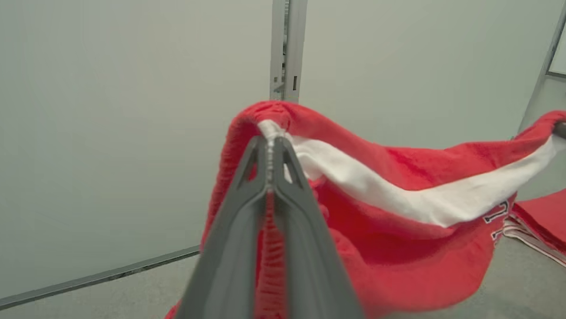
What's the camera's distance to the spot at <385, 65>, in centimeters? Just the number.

76.0

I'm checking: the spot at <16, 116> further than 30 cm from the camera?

yes

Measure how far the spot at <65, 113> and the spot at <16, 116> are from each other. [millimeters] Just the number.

77

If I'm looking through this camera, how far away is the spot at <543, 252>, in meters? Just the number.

0.407

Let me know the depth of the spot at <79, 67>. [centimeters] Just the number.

46.3

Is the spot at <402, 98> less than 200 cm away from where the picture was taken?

yes

